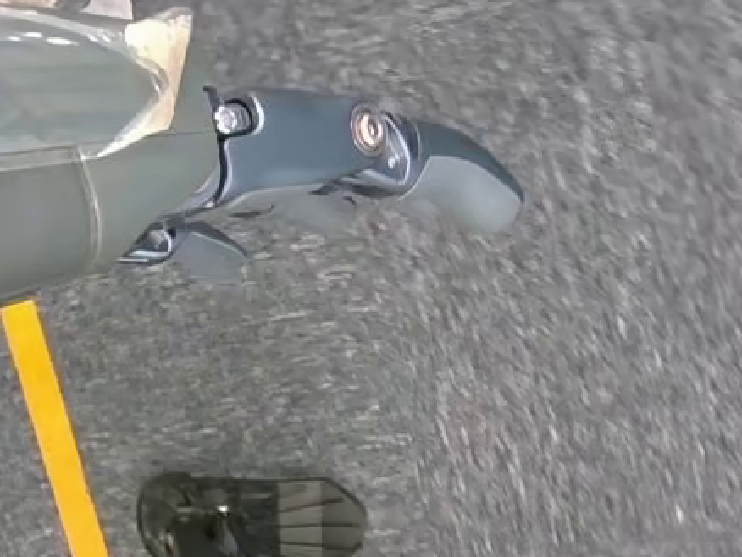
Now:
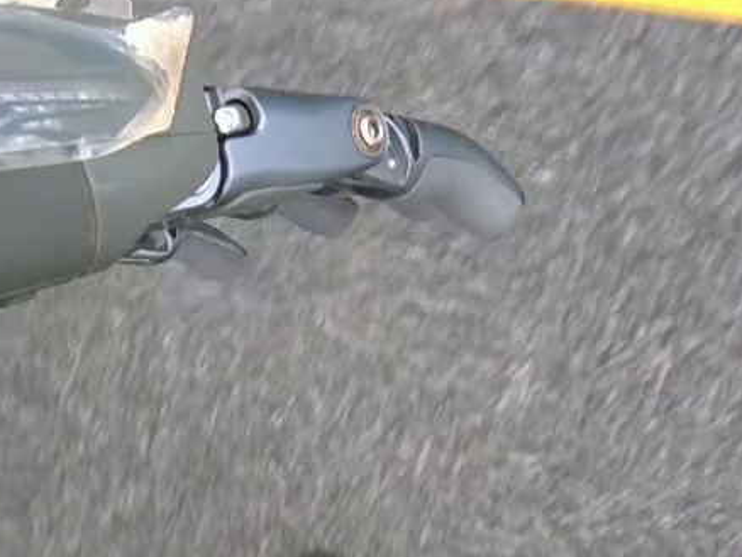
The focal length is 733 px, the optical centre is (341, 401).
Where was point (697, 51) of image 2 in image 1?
out of view
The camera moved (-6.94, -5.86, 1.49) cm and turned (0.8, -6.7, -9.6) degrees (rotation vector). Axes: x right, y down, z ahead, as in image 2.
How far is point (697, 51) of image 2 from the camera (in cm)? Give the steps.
Same point in image 1: out of view, so can't triangulate
Depth by eye ≈ 37.0 cm
